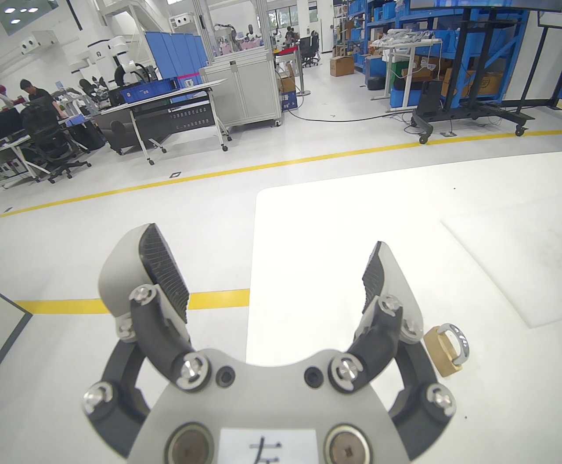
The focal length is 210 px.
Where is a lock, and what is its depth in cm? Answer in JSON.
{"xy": [443, 349], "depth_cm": 20.5}
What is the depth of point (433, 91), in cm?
165.7
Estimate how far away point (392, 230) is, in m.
0.361
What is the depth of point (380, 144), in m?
1.936
